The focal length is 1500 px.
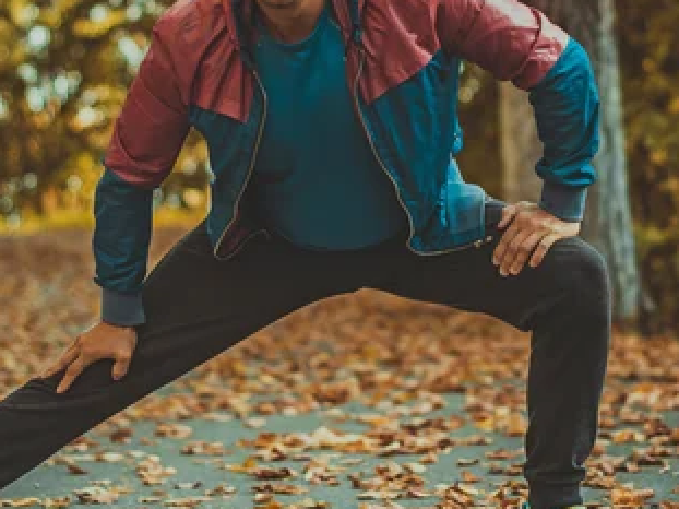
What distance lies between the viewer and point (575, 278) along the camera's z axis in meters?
4.35

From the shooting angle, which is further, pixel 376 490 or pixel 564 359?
pixel 376 490

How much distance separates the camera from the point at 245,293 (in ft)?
15.0

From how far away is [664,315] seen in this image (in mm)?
11251

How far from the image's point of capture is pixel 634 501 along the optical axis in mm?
5490

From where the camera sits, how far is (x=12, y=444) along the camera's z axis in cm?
450

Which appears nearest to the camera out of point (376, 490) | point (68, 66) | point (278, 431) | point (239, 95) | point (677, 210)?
point (239, 95)

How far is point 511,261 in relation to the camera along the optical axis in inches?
172

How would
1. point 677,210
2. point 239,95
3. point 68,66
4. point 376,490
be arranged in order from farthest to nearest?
point 68,66, point 677,210, point 376,490, point 239,95

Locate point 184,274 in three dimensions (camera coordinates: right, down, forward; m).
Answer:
(-0.48, 0.06, 4.61)

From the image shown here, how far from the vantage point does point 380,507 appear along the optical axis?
5.48 metres

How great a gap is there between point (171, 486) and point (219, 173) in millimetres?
2240

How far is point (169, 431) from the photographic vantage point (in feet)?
25.1

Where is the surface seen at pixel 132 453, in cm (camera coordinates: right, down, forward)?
(-97, 93, 702)

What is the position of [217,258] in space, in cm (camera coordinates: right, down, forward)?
(-37, 1, 459)

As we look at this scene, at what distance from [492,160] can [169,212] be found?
14662 millimetres

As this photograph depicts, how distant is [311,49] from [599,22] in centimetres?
654

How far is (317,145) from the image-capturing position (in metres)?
4.26

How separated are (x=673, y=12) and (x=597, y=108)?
288 inches

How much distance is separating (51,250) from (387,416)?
13.2m

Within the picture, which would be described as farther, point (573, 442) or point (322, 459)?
point (322, 459)

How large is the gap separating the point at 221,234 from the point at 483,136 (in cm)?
851

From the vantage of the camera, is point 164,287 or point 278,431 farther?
point 278,431
